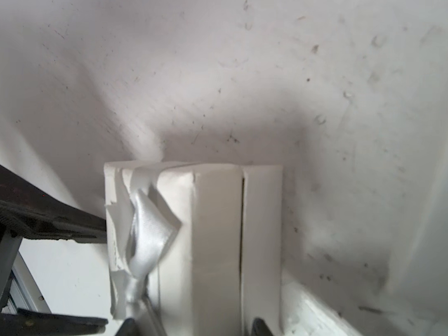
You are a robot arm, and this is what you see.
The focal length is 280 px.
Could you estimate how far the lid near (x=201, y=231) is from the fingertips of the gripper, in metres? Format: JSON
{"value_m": 0.038}
